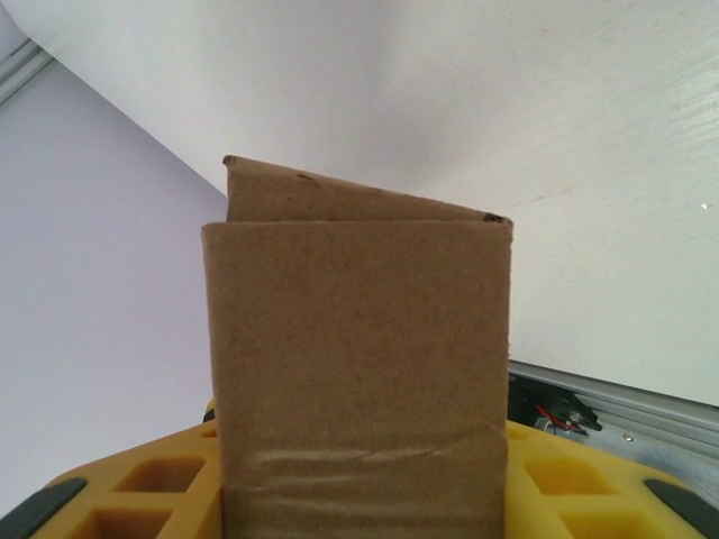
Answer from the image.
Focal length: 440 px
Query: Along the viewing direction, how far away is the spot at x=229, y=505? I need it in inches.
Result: It's 2.5in away.
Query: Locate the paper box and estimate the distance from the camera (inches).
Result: x=357, y=337, 2.4in
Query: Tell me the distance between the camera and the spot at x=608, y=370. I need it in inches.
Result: It's roughly 13.4in from the lens.
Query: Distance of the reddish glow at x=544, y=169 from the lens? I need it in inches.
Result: I don't see any reddish glow in this image.
